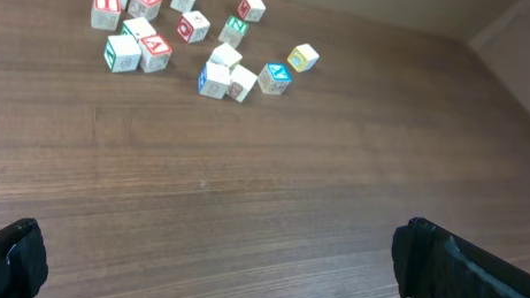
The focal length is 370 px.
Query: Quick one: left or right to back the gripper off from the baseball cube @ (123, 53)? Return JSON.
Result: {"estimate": "right"}
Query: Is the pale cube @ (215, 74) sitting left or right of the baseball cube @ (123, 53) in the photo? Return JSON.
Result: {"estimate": "right"}
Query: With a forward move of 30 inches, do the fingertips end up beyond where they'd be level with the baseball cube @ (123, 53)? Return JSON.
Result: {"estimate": true}
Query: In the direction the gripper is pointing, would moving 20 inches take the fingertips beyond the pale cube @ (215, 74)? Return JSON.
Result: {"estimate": true}
